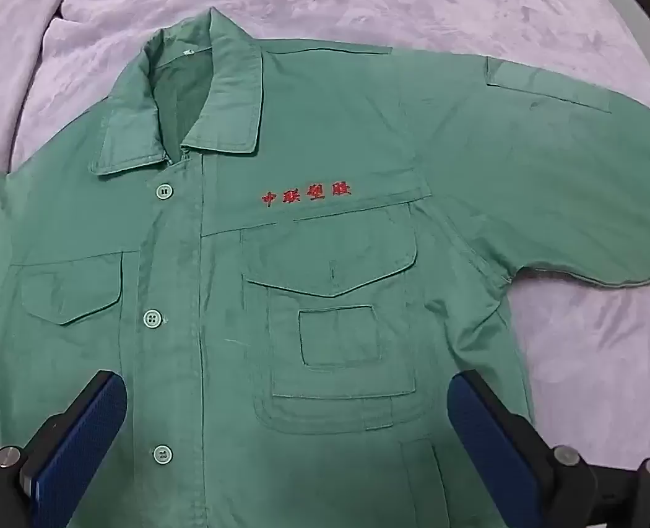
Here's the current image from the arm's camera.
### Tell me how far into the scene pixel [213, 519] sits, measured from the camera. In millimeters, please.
241 mm or so.

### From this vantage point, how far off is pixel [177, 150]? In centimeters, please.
That's 34.3 cm.

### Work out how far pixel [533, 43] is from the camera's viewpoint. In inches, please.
Close to 12.1 in.

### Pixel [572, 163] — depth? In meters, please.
About 0.276 m.

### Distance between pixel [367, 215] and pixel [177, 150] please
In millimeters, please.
Best guess: 195 mm.

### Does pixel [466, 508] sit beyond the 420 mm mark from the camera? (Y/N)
N.

